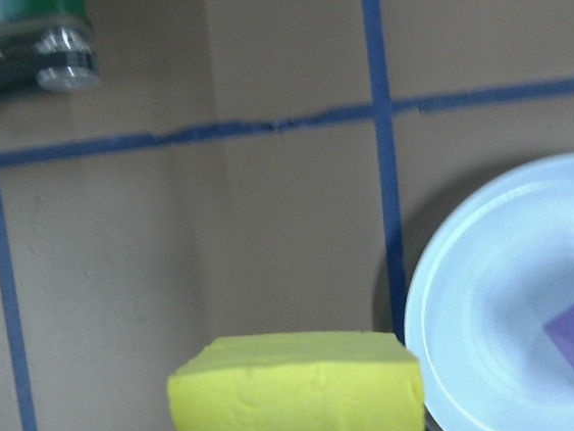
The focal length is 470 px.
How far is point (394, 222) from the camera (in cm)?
27.6
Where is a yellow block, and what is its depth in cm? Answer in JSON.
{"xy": [297, 414], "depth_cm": 12.5}
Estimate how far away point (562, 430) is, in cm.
27.5
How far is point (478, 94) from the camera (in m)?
0.265
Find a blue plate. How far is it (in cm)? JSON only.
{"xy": [505, 327], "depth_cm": 27.2}
